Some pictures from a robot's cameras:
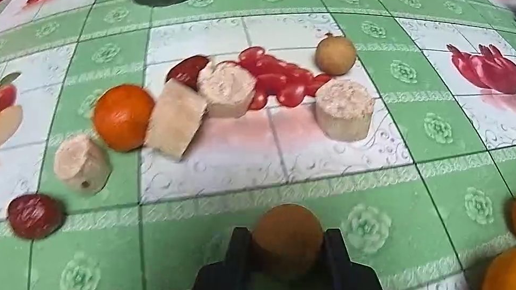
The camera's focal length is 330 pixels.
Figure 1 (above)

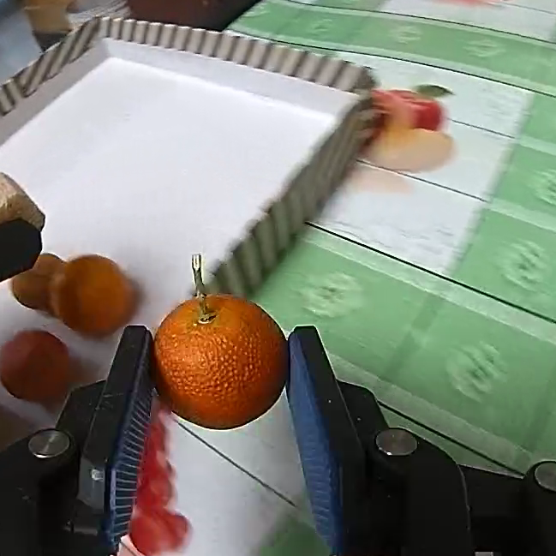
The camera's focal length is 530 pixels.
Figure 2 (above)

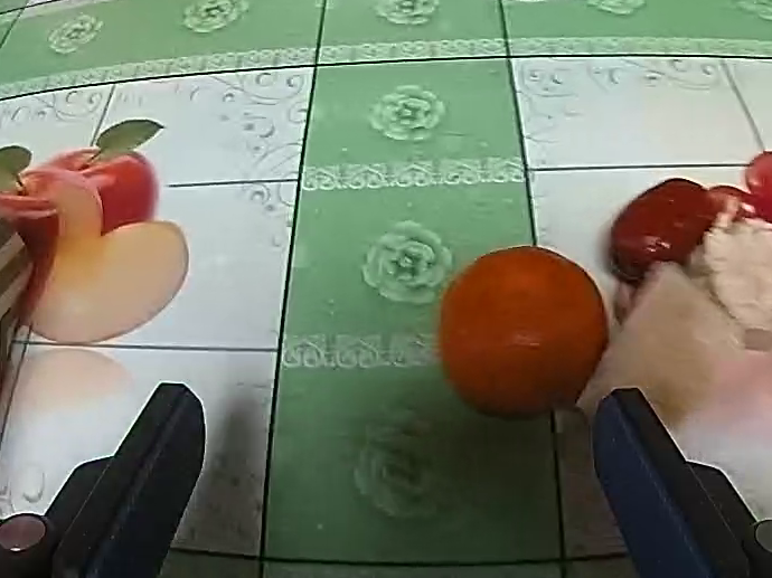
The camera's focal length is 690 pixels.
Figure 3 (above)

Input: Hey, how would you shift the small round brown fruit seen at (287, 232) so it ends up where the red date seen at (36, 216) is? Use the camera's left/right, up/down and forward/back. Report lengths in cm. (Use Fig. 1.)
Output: 10.9 cm left / 0.0 cm up / 0.2 cm forward
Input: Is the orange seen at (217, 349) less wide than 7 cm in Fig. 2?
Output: Yes
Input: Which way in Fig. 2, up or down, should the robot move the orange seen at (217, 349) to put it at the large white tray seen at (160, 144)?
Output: Up
